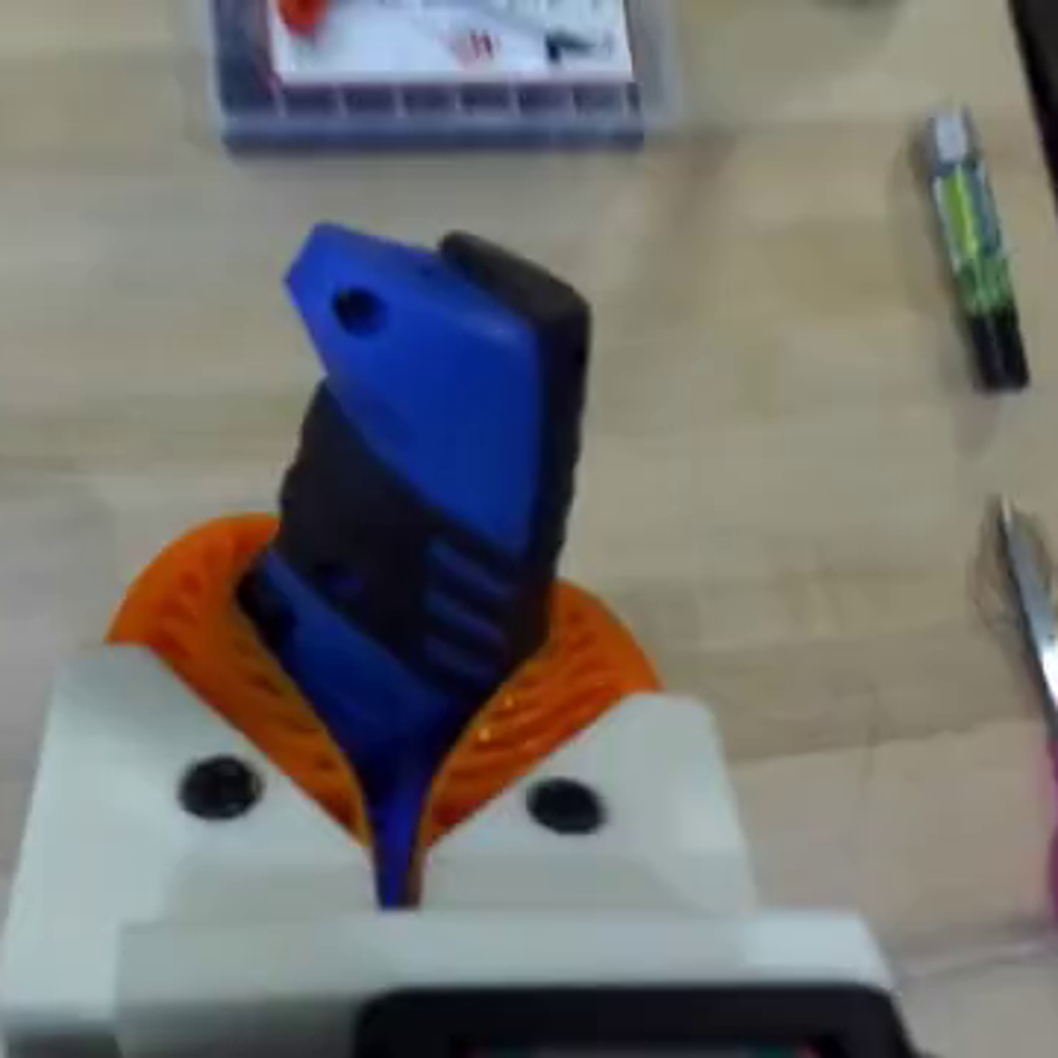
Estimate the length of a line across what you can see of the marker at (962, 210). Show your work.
True span ≈ 13.4 cm
Edges: (938, 111), (1007, 388)
Apparent span = √((1007 − 938)² + (388 − 111)²) = 285 px
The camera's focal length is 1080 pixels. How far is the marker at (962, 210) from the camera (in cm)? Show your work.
Distance = focal length × true span / apparent span = 1080 × 13.4 / 285 = 50.8 cm
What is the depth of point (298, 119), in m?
0.419
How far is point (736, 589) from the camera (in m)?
0.446
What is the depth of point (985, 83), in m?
0.513
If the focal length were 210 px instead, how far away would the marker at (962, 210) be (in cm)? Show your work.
Distance = focal length × true span / apparent span = 210 × 13.4 / 285 = 9.9 cm
